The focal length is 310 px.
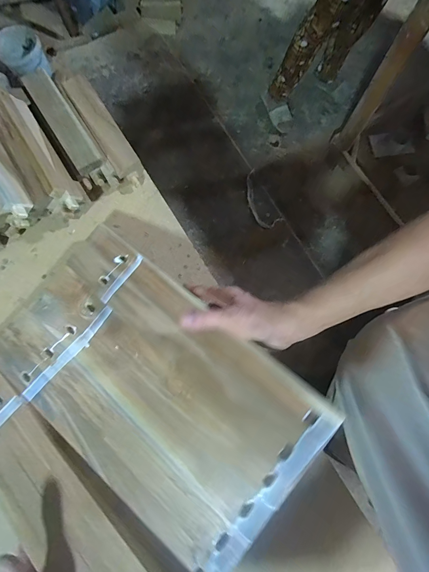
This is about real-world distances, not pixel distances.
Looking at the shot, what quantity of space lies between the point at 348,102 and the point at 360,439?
69.06 inches

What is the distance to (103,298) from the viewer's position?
46.4 cm

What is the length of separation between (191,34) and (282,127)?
735mm

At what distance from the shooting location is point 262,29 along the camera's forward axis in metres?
1.722

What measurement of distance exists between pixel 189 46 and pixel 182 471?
1967 mm

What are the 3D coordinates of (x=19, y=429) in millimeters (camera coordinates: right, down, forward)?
(-262, 193, 420)

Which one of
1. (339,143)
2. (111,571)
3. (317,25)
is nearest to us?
(111,571)

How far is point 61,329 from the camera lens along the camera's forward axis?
473 mm

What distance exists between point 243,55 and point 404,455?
6.543 feet

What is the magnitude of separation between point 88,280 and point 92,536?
12.91 inches

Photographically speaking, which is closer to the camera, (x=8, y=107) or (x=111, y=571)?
(x=111, y=571)

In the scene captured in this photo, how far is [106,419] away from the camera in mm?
422

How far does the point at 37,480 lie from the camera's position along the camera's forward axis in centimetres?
39.1

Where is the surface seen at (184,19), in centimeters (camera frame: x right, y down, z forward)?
(-16.2, -144.2, 168.6)

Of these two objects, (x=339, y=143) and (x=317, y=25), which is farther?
(x=339, y=143)

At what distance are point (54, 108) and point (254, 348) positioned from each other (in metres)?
0.517

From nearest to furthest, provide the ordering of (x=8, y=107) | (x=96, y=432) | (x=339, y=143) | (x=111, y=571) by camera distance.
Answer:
(x=111, y=571) < (x=96, y=432) < (x=8, y=107) < (x=339, y=143)

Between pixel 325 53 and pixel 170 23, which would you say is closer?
pixel 325 53

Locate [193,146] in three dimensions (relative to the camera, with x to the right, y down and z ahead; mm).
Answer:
(-105, -695, 1552)

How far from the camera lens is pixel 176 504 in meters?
0.381

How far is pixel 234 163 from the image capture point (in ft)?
4.979

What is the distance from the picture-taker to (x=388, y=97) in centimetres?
145.5

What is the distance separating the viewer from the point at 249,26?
1718mm
